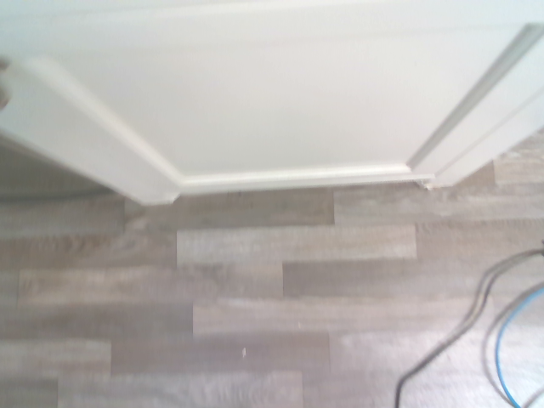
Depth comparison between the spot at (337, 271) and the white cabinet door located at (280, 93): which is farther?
The spot at (337, 271).
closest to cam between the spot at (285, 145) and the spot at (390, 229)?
The spot at (285, 145).
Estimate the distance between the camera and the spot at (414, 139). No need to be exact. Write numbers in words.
Sixty-seven centimetres.
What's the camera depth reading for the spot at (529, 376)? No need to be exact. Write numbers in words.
Ninety-two centimetres.
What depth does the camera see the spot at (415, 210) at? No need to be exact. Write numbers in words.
Ninety-six centimetres.
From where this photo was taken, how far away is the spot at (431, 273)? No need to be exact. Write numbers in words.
Ninety-five centimetres.
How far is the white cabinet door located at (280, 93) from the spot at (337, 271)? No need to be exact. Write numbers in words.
Fifty-four centimetres.
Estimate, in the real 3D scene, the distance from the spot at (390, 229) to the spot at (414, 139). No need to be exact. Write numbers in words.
Thirty-two centimetres.
